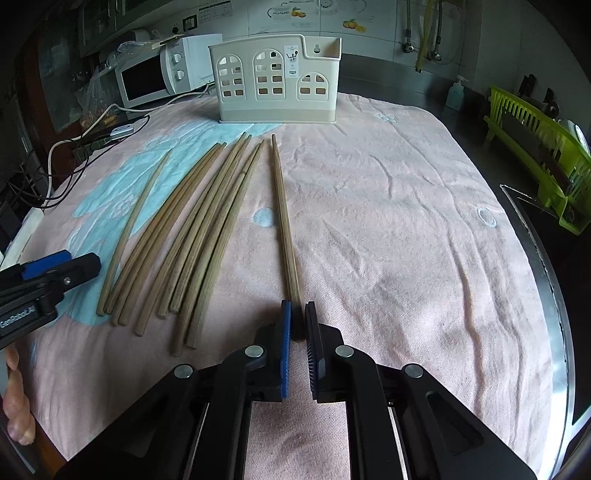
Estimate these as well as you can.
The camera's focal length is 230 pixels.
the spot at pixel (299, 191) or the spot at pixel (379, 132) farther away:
spot at pixel (379, 132)
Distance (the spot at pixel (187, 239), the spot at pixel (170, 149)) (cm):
20.5
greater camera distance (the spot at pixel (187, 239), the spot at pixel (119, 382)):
spot at pixel (187, 239)
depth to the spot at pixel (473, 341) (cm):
10.5
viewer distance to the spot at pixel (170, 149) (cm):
27.4
